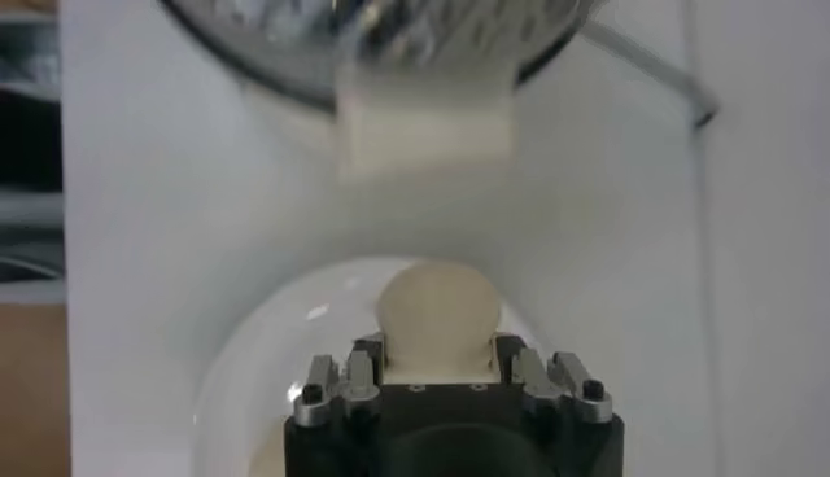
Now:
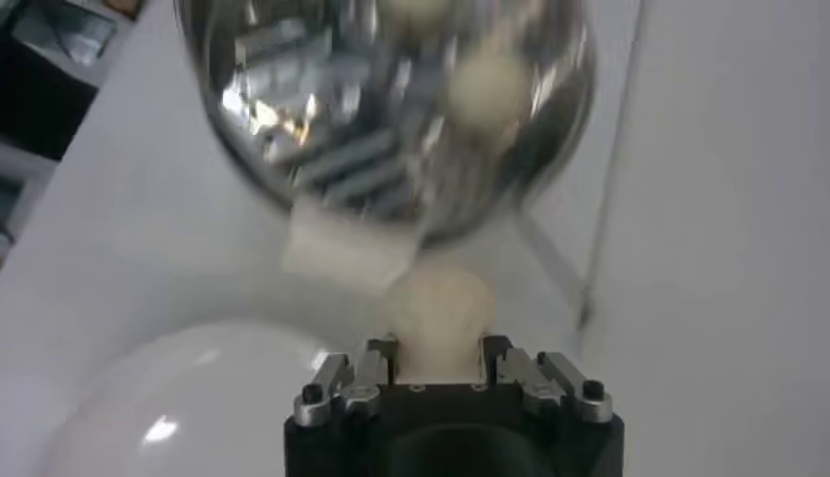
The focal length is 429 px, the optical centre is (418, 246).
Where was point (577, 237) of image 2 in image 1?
[662, 25]
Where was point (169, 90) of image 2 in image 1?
[132, 47]
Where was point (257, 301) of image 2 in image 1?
[334, 239]
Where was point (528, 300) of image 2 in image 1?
[627, 123]
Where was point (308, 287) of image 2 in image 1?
[379, 204]
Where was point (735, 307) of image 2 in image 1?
out of view
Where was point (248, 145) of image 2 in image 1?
[243, 48]
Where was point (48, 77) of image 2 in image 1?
[28, 109]
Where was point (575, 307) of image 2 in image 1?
[685, 111]
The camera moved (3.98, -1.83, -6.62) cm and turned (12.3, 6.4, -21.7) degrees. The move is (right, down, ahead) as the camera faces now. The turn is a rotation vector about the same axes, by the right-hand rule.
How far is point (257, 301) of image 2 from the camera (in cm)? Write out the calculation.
Same point in image 1: (334, 239)
Lens distortion: small
With the camera's turn undone = (334, 239) rotated by (-12.3, -6.4, 21.7) degrees = (274, 290)
Parallax in x = 274 - 257 = 17 px
Pixels from centre = 274 - 418 = -144 px
Depth = (focal length * move right - pixels from centre * move ahead) / parallax = (429 * 3.98 - (-144) * (-6.62)) / 17 = (1707.42 - 953.28) / 17 = 754.14 / 17 = 44.4 cm
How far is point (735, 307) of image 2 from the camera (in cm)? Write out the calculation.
Same point in image 1: out of view, so can't triangulate
Depth by eye ~ 60.5 cm
